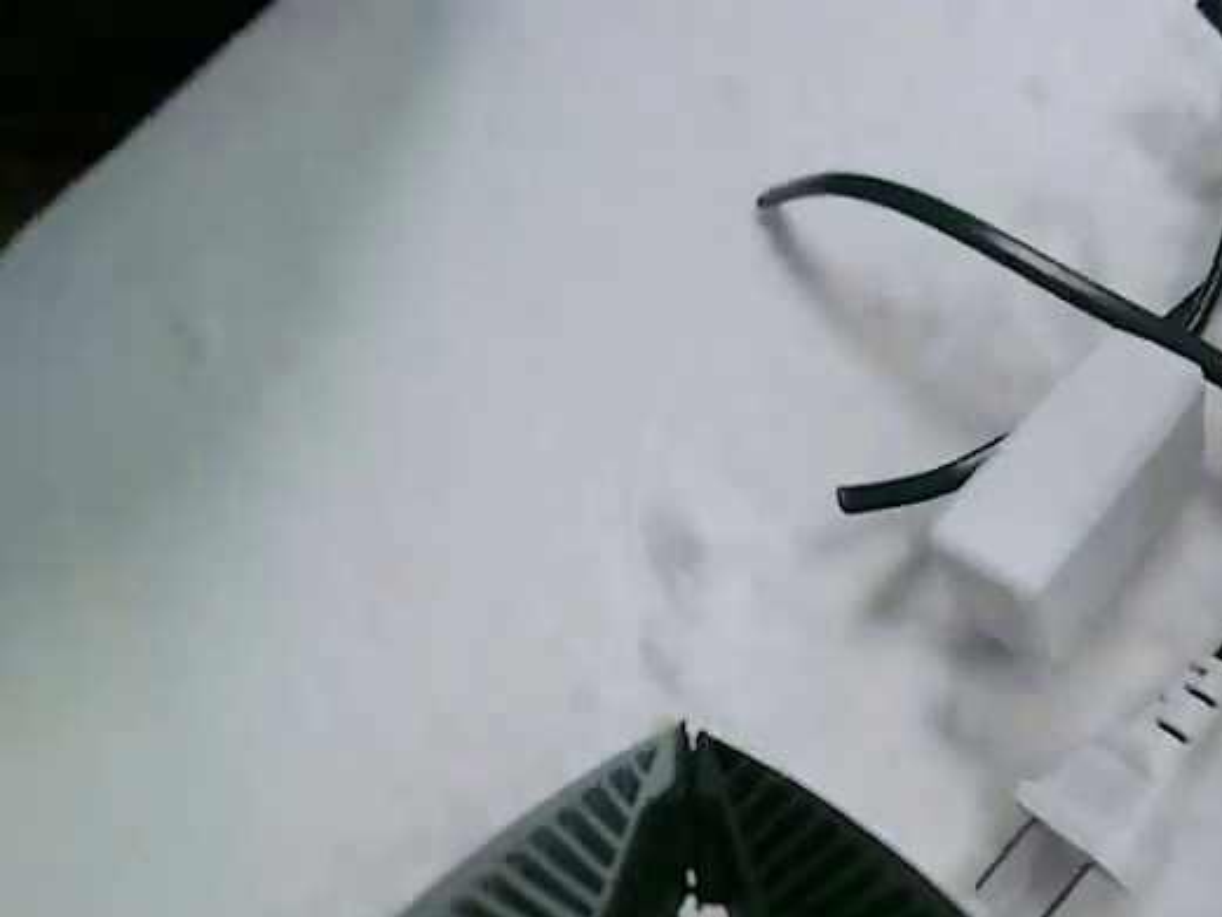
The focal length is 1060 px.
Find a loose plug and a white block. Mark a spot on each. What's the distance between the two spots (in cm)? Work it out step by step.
Loose plug: at (1110, 803), depth ≈ 15.0 cm
White block: at (1068, 493), depth ≈ 14.0 cm
Gap in the image plane ≈ 4.4 cm
Depth gap = 15.0 − 14.0 = 1.0 cm
Distance = √(gap in the image plane² + depth gap²) = √(4.4² + 1.0²) = 4.5 cm
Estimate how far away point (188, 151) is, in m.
0.267
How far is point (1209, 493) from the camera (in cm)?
16.1
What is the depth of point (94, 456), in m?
0.254
